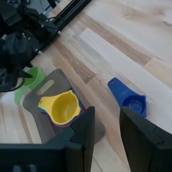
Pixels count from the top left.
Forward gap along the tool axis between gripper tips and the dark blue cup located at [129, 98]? 21.2 centimetres.
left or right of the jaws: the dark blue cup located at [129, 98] Right.
